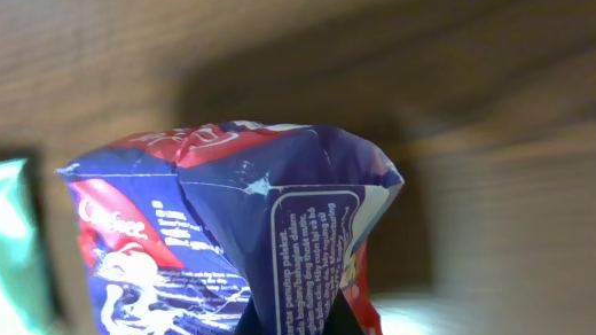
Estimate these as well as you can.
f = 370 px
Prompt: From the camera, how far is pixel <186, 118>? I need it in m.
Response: 0.186m

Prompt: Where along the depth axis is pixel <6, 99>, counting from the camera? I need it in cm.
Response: 22.3cm

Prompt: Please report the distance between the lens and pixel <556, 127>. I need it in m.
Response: 0.138m

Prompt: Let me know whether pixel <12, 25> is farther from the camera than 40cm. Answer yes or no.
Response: no

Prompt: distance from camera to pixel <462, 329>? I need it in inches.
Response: 6.3in

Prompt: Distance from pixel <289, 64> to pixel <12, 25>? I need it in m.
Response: 0.173m

